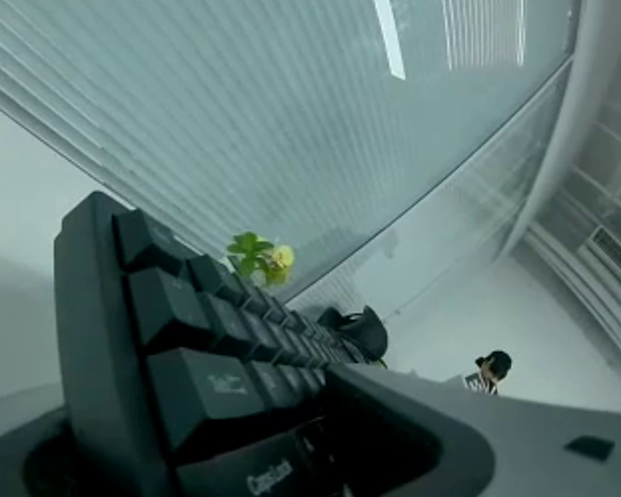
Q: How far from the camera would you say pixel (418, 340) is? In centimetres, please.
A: 287.7 cm
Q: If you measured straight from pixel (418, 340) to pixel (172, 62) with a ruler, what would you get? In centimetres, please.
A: 303.6 cm
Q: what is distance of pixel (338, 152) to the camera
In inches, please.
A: 25.0 in
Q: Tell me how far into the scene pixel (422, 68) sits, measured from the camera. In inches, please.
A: 23.3 in
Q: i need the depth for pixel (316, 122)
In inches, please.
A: 21.4 in
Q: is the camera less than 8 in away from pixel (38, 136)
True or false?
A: False
